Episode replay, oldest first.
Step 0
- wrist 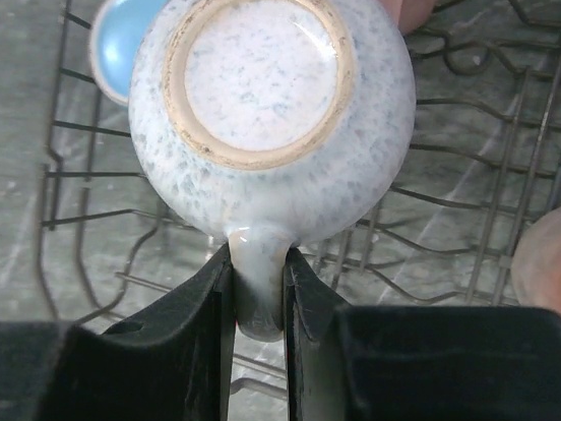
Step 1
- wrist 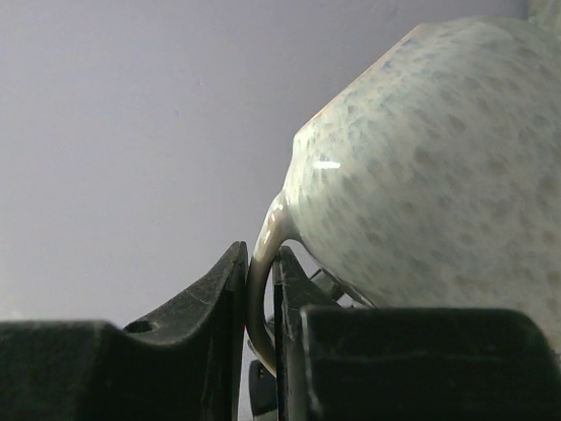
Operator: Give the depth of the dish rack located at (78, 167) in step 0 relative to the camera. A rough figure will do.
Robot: It's 33 cm away.
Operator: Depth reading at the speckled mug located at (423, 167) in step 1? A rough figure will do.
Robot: I'd say 10 cm.
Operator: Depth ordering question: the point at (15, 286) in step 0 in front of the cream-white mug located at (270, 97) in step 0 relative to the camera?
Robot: no
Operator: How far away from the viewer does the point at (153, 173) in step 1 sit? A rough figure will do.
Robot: 58 cm from the camera.
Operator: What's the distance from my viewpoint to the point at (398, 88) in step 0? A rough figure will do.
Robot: The depth is 12 cm.
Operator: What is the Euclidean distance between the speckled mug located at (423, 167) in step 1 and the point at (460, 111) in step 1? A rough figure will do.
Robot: Just about 2 cm.
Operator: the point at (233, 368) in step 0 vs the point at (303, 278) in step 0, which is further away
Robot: Probably the point at (233, 368) in step 0.
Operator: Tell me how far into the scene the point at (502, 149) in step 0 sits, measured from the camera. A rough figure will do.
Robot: 25 cm from the camera.
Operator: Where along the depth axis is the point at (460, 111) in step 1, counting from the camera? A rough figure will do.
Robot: Around 10 cm.
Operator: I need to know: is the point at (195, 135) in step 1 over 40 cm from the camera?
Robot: yes
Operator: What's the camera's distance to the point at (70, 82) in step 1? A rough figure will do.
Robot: 54 cm.
